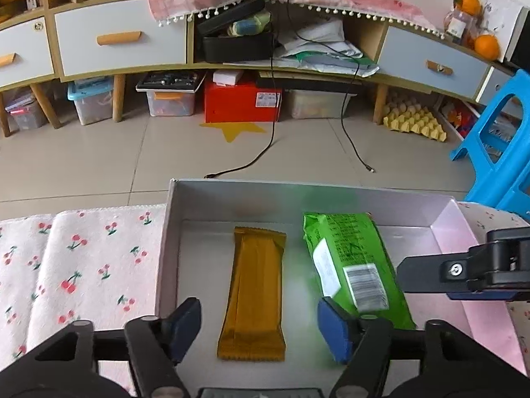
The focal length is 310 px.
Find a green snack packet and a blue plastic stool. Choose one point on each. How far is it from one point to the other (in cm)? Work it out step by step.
Green snack packet: pixel (351, 260), depth ≈ 18.9 cm
Blue plastic stool: pixel (500, 185), depth ≈ 69.0 cm
Gap in the image plane ≈ 65.1 cm
Depth gap = 69.0 − 18.9 = 50.1 cm
Straight-line distance = √(gap in the image plane² + depth gap²) = √(65.1² + 50.1²) = 82.1 cm
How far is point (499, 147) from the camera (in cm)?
88.8
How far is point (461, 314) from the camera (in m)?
0.22
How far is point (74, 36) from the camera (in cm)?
59.0
